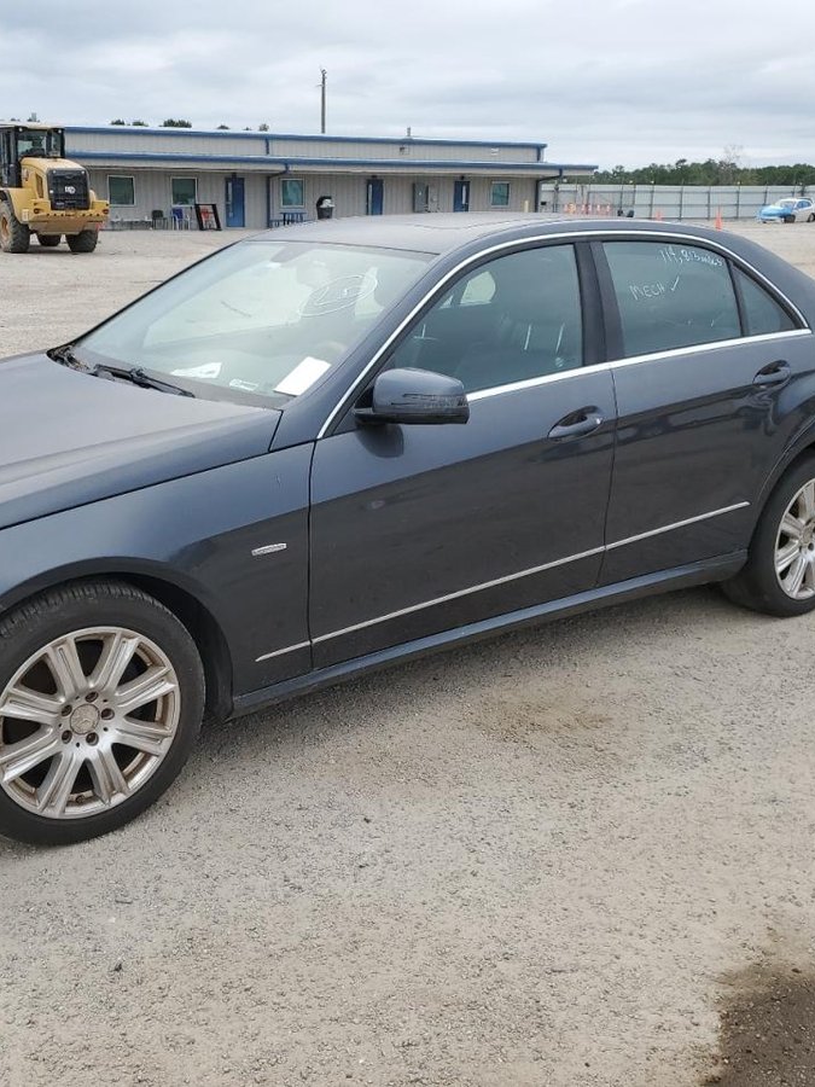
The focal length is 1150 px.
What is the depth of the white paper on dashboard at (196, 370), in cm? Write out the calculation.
Edge pixels: (170, 371), (221, 370)
Physical size ≈ 16.7 cm
Size in the image = √((221 - 170)² + (371 - 370)²) = 51 px
Distance from the camera = focal length × physical size / size in the image = 1150 × 16.7 / 51 = 376.6 cm
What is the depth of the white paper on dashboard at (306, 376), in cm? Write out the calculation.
Edge pixels: (283, 394), (321, 359)
Physical size ≈ 15.8 cm
Size in the image = √((321 - 283)² + (394 - 359)²) = 52 px
Distance from the camera = focal length × physical size / size in the image = 1150 × 15.8 / 52 = 349.4 cm
